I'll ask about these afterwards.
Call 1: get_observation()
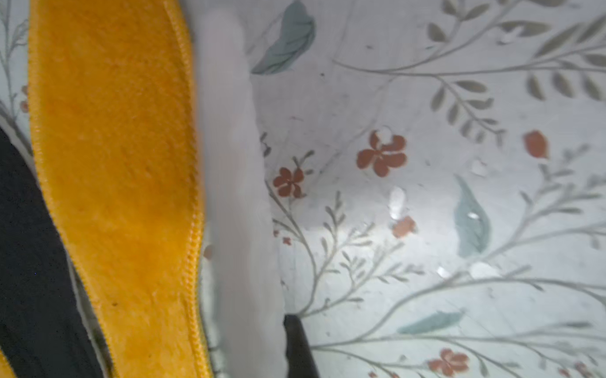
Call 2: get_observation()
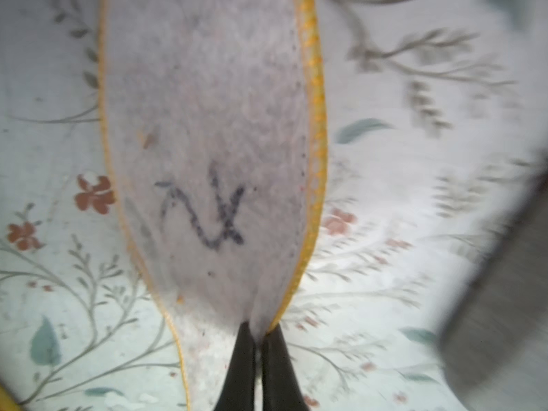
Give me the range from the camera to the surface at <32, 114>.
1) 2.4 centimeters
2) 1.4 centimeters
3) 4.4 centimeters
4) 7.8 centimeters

4

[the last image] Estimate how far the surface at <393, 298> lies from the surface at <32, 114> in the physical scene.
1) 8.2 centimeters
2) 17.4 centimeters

2

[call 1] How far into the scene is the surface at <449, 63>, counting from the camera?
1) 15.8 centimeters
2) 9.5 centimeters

2

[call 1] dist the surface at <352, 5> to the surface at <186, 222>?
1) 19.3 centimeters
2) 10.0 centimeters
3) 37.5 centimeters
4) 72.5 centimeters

2

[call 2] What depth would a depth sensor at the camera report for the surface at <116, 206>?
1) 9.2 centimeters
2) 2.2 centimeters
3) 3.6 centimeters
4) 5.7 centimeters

1

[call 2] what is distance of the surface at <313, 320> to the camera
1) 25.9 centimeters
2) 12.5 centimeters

2

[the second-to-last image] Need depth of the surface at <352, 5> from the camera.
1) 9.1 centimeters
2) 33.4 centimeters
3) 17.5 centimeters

1

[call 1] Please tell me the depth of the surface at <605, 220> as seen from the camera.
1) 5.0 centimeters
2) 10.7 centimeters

2

